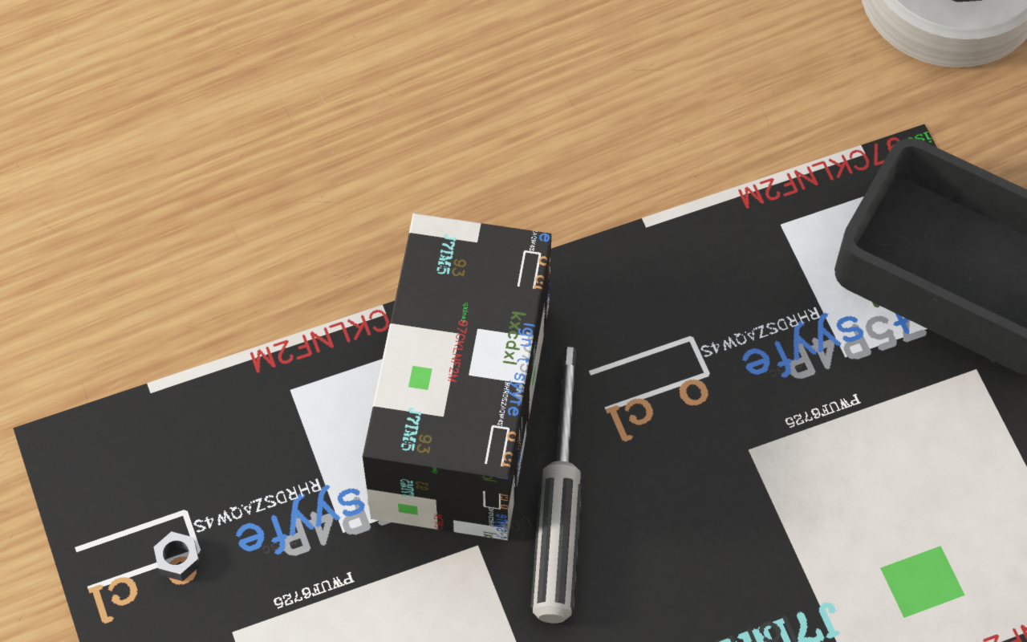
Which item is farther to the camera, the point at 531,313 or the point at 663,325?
the point at 663,325

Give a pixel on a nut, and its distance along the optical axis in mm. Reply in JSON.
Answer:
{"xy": [169, 546], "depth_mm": 1121}

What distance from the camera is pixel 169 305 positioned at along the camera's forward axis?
1186 mm

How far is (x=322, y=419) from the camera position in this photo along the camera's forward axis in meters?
1.158

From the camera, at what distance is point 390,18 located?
1.263 meters

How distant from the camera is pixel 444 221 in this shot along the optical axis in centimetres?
111.8

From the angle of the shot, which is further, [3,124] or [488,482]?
[3,124]

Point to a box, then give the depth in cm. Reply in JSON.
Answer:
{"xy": [458, 376], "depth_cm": 108.2}

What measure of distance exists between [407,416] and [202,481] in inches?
5.09

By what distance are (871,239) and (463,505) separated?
263 mm

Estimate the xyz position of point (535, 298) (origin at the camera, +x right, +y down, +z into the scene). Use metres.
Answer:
(0.010, -0.011, 1.100)

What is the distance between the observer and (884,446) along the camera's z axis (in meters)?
1.153

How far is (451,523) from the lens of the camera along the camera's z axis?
112.1 cm

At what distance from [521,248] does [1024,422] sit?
0.266 metres

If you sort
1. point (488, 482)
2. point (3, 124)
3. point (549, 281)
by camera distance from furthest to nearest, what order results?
1. point (3, 124)
2. point (549, 281)
3. point (488, 482)

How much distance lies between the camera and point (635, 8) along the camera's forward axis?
126.7cm

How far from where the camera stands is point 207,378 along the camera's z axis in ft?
3.830

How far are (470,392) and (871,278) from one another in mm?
224

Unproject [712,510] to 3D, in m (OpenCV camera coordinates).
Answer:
(0.096, 0.092, 1.137)
